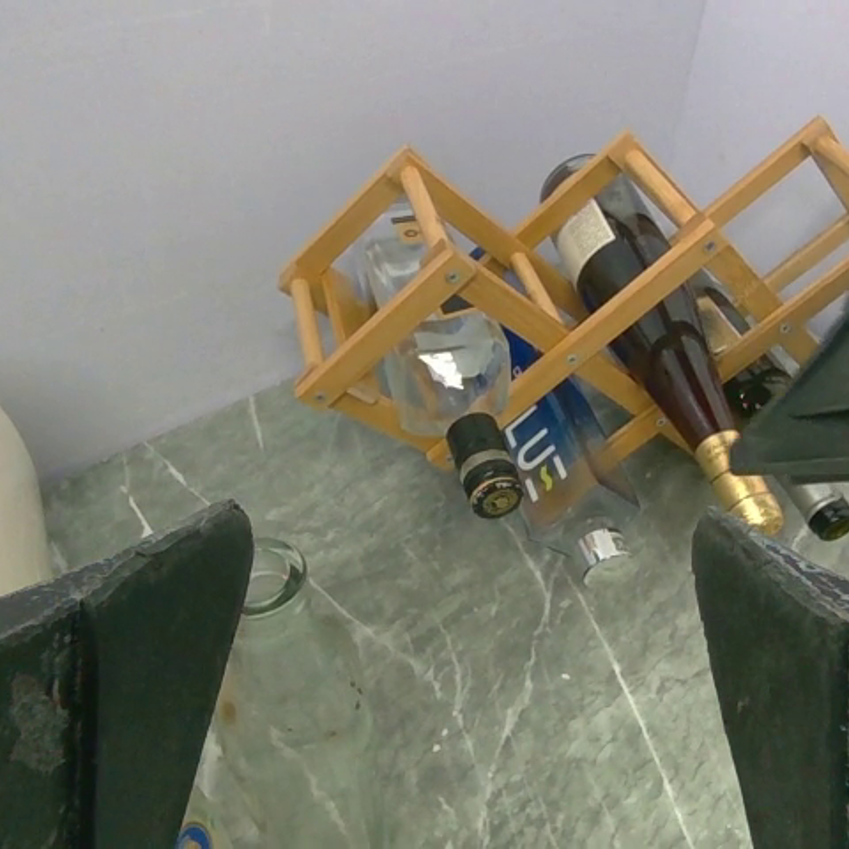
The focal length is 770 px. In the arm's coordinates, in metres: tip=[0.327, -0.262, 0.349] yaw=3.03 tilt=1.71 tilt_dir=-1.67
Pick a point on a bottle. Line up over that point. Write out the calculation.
Bottle: pixel (609, 239)
Going straight down, the gripper lands: below the picture
Error right in the picture ≈ 0.088 m
Error up in the picture ≈ 0.380 m
Picture right, in the arm's axes = (cos(yaw), sin(yaw)) = (cos(3.03), sin(3.03)) = (-0.994, 0.111)
Picture up, in the arm's axes = (-sin(yaw), cos(yaw)) = (-0.111, -0.994)
Move = error right × picture right + error up × picture up = 0.088 × (-0.994, 0.111) + 0.380 × (-0.111, -0.994) = (-0.130, -0.368) m
New position = tip + move = (0.327, -0.262) + (-0.130, -0.368) = (0.197, -0.630) m
Distance to move = √((-0.130)² + (-0.368)²) = 0.390 m
Already lined up (within 0.02 m)? 0.390 ≥ 0.02, so no
